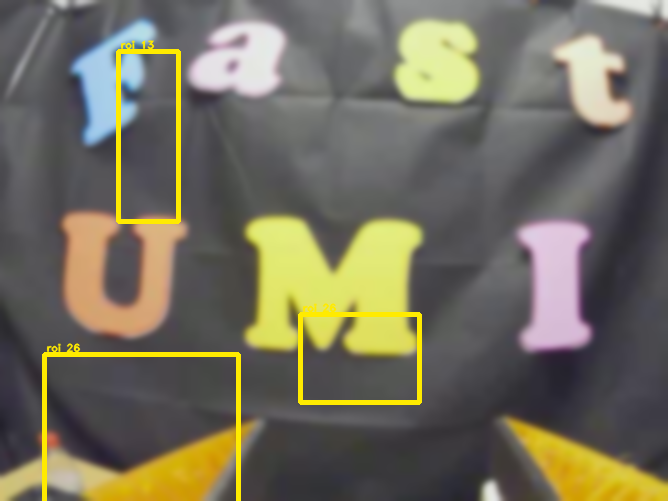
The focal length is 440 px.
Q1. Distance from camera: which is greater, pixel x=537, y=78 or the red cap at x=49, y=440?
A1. pixel x=537, y=78

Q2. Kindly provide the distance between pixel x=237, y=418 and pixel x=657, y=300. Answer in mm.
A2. about 956 millimetres

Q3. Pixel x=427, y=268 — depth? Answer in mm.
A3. about 879 millimetres

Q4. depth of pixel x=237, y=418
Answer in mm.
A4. about 863 millimetres

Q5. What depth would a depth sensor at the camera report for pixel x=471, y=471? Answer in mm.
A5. about 802 millimetres

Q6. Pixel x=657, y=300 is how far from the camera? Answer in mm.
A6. about 768 millimetres

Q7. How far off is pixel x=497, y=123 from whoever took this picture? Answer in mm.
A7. about 905 millimetres

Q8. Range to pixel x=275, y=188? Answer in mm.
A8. about 930 millimetres

